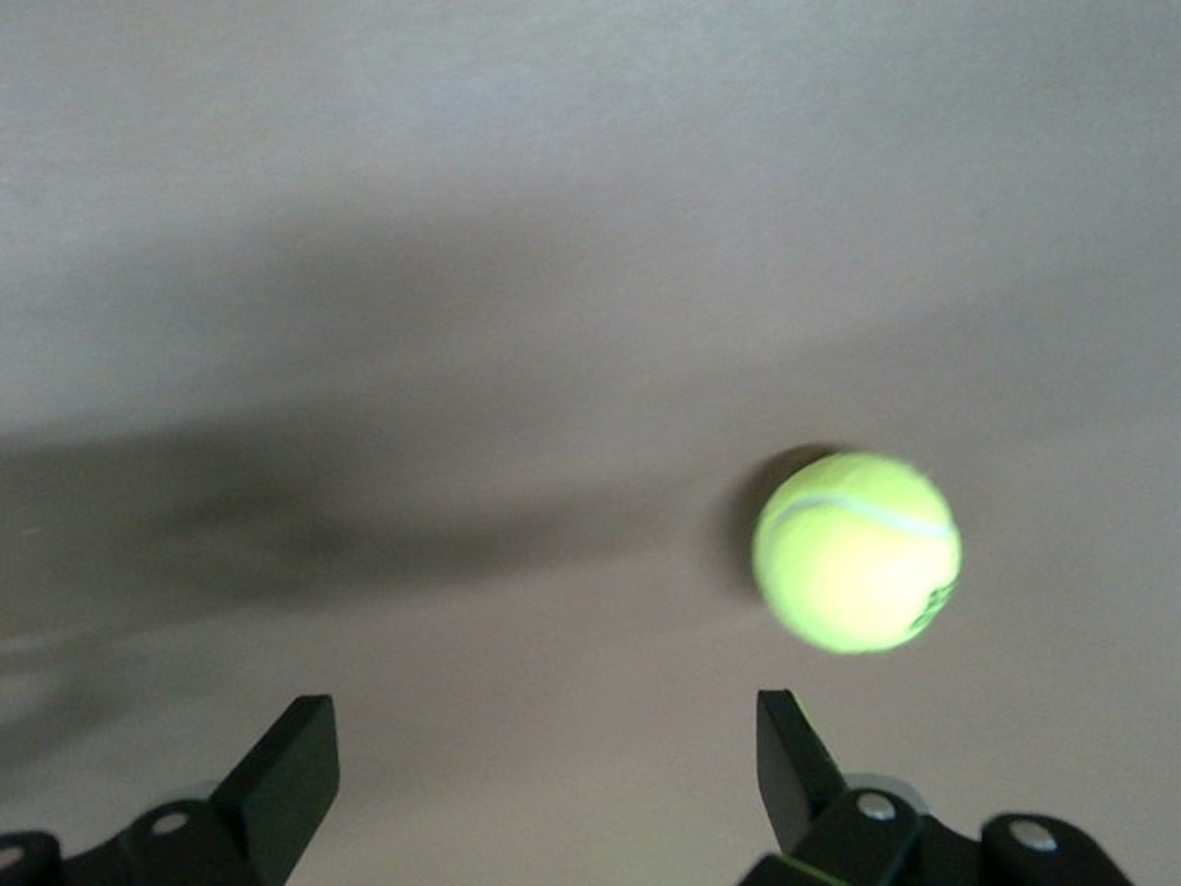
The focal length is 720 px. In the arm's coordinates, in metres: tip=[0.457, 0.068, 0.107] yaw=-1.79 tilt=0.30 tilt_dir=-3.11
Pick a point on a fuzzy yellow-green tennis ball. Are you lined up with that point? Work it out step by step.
Fuzzy yellow-green tennis ball: at (855, 536)
Where the gripper would land: (539, 486)
Gap right in the picture ≈ 0.100 m
Gap up in the picture ≈ 0.002 m
Picture right, in the arm's axes = (cos(yaw), sin(yaw)) = (cos(-1.79), sin(-1.79)) = (-0.217, -0.976)
Picture up, in the arm's axes = (-sin(yaw), cos(yaw)) = (0.976, -0.217)
Move = gap right * picture right + gap up * picture up = 0.100 * (-0.217, -0.976) + 0.002 * (0.976, -0.217) = (-0.020, -0.098) m
Goal = tip + move = (0.457, 0.068) + (-0.020, -0.098) = (0.437, -0.030) m
Length of the move = sqrt((-0.020)^2 + (-0.098)^2) = 0.100 m
Lined up (within 0.02 m)? 0.100 >= 0.02, so no
